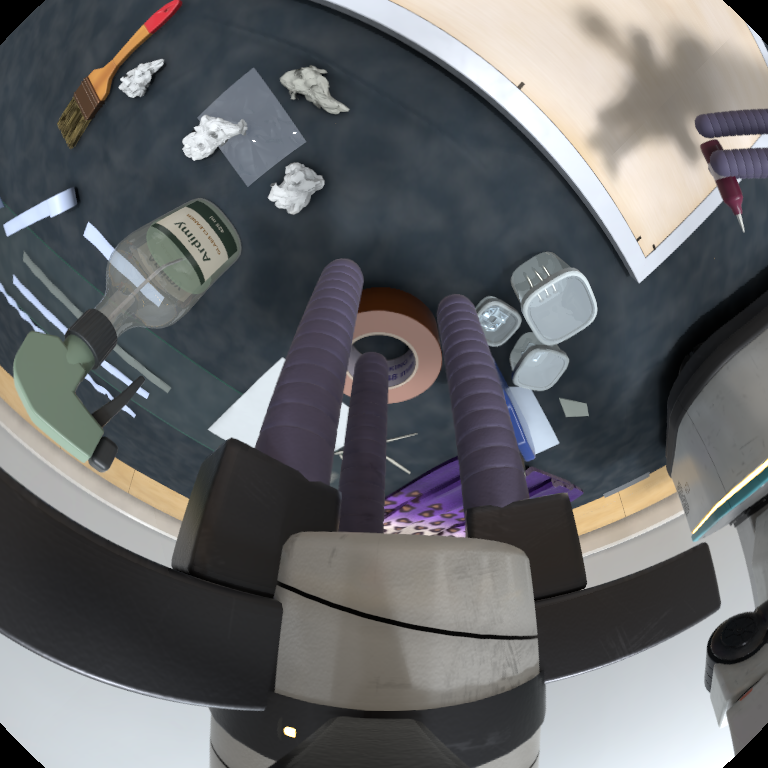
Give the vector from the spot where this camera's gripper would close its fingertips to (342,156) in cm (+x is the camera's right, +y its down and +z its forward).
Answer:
(-3.9, -16.7, 8.1)

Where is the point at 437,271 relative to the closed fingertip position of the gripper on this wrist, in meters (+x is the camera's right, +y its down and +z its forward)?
(0.052, -0.083, 0.161)

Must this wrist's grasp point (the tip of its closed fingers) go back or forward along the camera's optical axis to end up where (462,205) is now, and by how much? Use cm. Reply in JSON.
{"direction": "forward", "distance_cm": 10.9}

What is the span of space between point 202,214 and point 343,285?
23.4 cm

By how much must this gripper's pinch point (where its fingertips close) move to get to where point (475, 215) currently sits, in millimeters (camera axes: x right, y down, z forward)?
(83, -126, 115)

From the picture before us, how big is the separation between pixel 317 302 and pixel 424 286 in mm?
244

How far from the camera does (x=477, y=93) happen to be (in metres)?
0.168

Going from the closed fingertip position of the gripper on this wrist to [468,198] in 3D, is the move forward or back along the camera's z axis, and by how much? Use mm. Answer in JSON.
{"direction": "forward", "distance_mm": 104}

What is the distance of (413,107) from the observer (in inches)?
7.21

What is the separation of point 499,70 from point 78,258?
547 millimetres

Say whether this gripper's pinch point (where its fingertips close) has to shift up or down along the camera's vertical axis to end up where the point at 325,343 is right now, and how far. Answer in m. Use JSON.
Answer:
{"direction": "down", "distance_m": 0.022}

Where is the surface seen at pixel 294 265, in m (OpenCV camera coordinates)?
(-0.094, -0.124, 0.298)

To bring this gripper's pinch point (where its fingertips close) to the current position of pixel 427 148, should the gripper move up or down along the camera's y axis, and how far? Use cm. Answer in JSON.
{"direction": "up", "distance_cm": 17.1}

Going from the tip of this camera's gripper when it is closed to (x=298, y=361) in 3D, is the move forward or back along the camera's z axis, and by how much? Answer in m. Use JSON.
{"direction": "back", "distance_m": 0.066}

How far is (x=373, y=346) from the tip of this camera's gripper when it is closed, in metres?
0.237

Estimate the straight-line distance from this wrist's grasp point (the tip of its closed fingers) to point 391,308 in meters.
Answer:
0.153

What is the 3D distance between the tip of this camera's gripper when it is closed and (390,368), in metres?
0.239

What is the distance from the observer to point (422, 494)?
64.8cm

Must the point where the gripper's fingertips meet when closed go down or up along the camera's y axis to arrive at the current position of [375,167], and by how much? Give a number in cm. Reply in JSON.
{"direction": "up", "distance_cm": 15.8}

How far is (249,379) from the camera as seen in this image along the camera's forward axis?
16.68 inches
